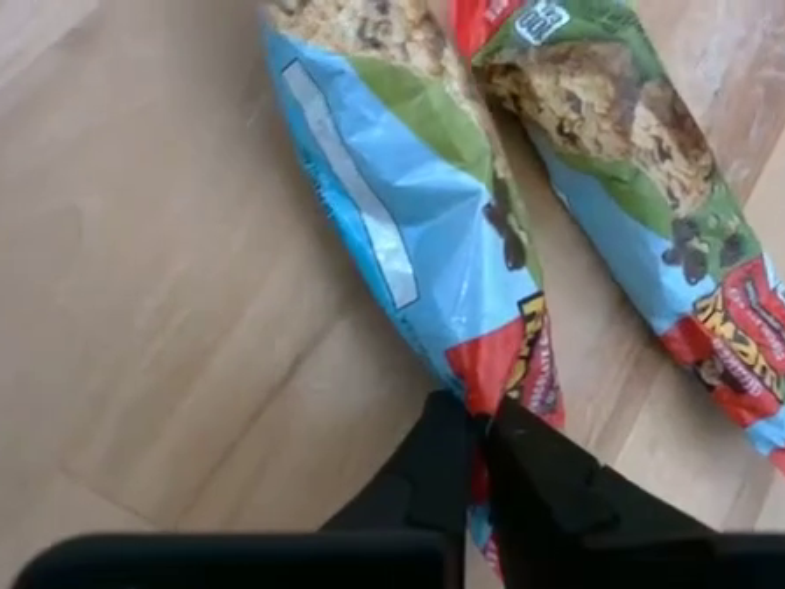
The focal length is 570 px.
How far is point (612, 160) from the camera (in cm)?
11.6
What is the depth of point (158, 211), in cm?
9.9
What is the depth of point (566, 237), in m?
0.132
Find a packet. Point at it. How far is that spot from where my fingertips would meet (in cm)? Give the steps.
Where the fingertips would meet: at (473, 414), depth: about 10.9 cm
Packet: at (561, 55), depth: about 11.3 cm
Ahead = object depth - fingertip depth = 11.3 - 10.9 = 0.4 cm
Right of the fingertips: about 1.8 cm
Down from the fingertips: about -7.1 cm
Straight-line distance = sqrt(ahead^2 + right^2 + down^2) = sqrt(0.4^2 + 1.8^2 + (-7.1)^2) = 7.3 cm
